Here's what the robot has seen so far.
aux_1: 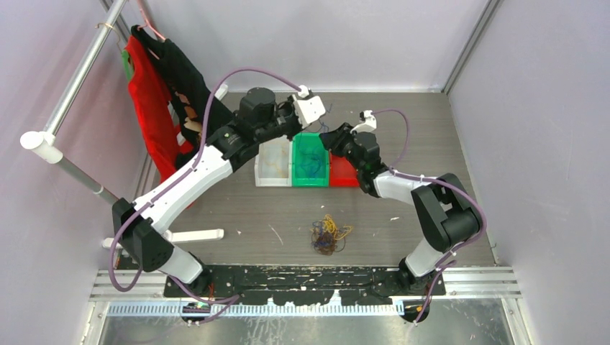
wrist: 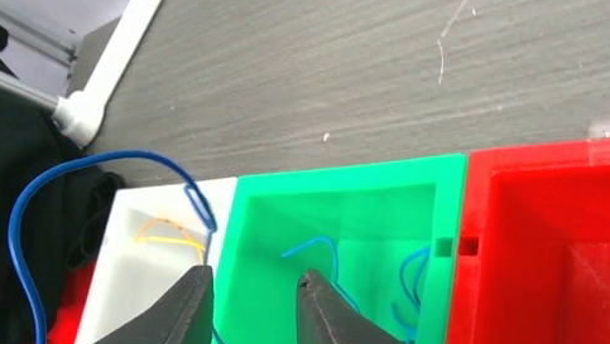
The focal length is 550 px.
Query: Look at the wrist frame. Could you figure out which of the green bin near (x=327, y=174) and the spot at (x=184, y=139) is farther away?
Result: spot at (x=184, y=139)
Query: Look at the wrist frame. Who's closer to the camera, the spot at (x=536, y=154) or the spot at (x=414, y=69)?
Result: spot at (x=536, y=154)
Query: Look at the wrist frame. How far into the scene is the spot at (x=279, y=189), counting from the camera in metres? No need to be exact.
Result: 0.25
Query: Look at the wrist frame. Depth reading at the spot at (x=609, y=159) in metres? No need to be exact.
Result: 0.17
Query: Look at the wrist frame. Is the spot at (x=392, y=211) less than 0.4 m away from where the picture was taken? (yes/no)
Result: Yes.
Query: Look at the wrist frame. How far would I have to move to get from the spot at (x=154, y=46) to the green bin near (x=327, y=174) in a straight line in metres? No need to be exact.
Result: 0.40
